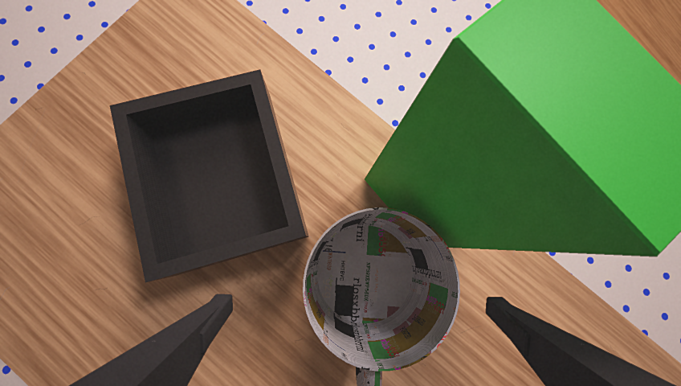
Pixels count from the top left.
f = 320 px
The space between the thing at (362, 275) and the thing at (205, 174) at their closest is 1 cm.
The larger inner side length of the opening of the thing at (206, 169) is 10 cm.
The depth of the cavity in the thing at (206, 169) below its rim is 3 cm.
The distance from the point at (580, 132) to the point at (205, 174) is 22 cm.
